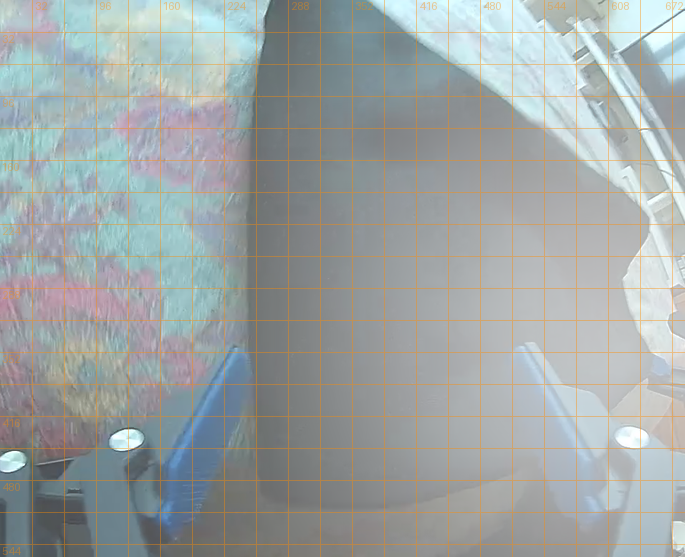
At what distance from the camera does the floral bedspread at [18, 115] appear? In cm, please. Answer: 12.8
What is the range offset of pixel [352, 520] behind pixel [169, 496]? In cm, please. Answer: 9.8
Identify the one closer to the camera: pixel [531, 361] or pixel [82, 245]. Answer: pixel [531, 361]
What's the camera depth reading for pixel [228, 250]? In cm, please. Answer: 17.2
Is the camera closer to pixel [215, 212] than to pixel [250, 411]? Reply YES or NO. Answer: NO
